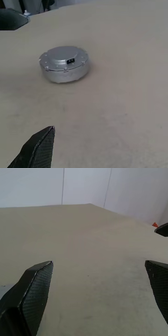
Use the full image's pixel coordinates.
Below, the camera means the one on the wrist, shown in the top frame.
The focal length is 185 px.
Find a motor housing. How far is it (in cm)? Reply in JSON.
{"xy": [63, 64], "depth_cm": 32.3}
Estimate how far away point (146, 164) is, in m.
0.21
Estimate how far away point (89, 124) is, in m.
0.26
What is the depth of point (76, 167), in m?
0.21
